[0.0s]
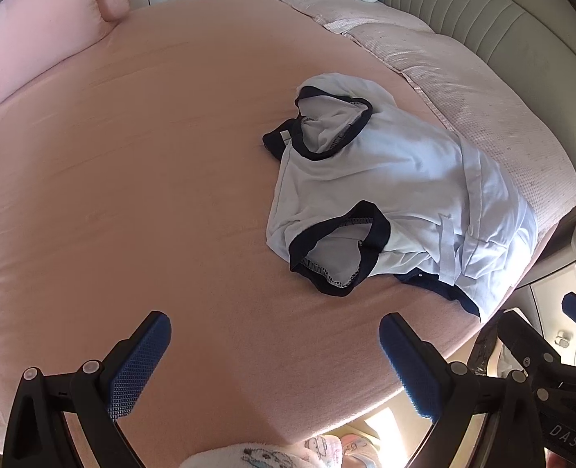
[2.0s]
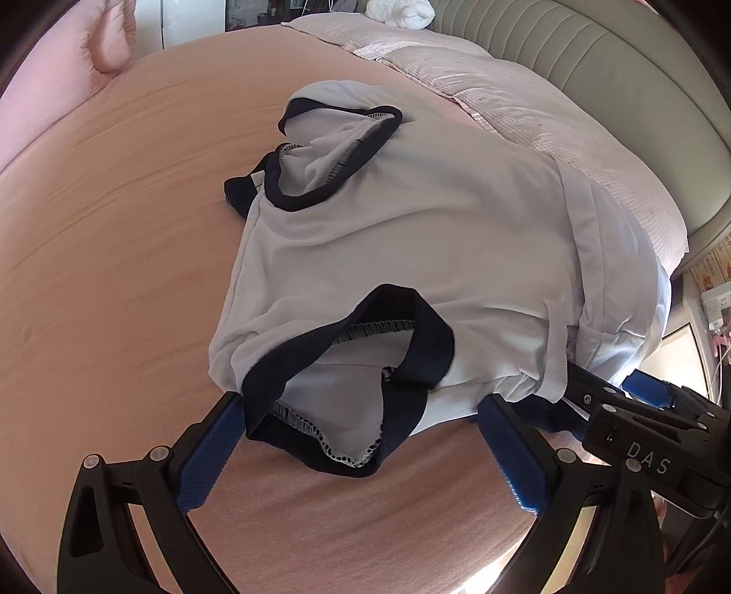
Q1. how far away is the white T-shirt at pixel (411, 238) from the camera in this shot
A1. 13.7 cm

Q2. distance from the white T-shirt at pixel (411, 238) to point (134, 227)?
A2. 18.8 cm

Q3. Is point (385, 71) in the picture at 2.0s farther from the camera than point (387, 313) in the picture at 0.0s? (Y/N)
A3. Y

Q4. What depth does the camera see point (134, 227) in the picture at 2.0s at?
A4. 14.7 cm

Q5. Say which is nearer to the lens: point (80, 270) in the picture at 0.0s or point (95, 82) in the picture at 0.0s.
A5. Point (80, 270) in the picture at 0.0s

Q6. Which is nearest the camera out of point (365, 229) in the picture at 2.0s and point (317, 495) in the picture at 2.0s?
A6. Point (317, 495) in the picture at 2.0s

